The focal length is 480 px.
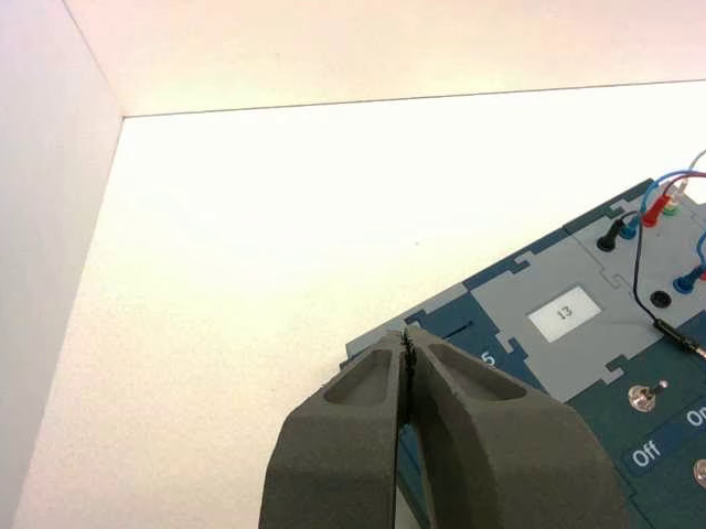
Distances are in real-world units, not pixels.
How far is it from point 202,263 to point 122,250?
7.5 cm

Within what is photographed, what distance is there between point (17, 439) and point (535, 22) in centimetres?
53.5

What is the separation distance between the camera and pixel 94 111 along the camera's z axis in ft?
1.493

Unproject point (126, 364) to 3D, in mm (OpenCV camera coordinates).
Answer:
(-170, 76, 365)

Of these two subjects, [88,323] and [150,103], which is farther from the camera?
[150,103]

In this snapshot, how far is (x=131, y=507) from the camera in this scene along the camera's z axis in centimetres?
31.3

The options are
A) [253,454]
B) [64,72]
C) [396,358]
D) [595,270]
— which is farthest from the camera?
[64,72]

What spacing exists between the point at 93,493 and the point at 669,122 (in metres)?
0.583

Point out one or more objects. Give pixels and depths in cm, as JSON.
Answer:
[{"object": "small display", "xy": [566, 312], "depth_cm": 34.0}]

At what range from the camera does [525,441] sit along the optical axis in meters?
0.073

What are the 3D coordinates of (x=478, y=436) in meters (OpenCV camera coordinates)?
(0.020, 0.027, 0.075)

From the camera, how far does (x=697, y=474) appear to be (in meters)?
0.279

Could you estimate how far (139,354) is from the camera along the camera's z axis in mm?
369

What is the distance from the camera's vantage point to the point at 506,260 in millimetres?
365

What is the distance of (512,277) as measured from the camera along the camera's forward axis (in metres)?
0.357

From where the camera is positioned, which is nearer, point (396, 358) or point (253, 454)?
point (396, 358)

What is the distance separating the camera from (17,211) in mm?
347

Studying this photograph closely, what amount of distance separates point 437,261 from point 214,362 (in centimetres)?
19.1
